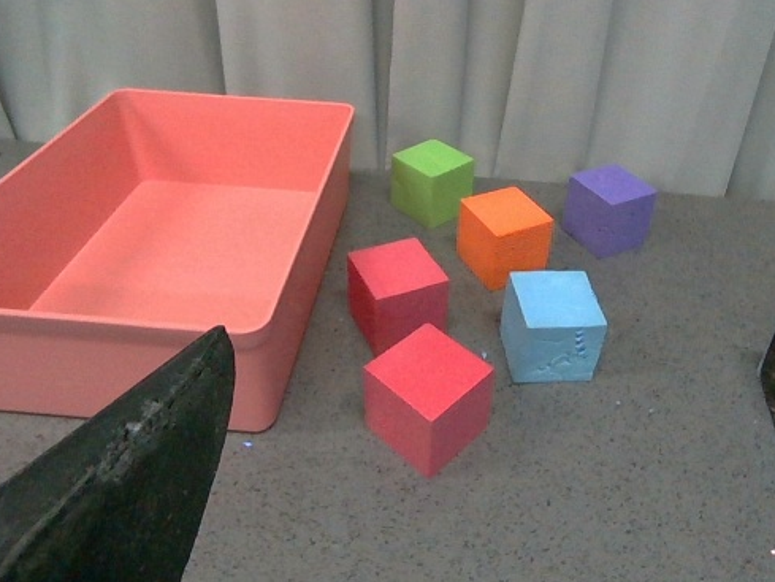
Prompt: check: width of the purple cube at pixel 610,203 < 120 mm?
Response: yes

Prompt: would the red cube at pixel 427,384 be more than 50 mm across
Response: yes

